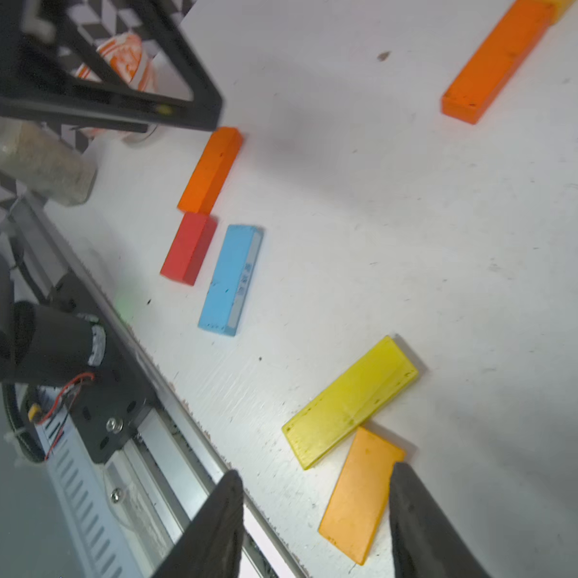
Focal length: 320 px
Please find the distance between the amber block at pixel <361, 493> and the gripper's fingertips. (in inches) I'd put it at 3.9in.
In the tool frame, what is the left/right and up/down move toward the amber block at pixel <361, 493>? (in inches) It's 1.3in to the right and 3.1in down.
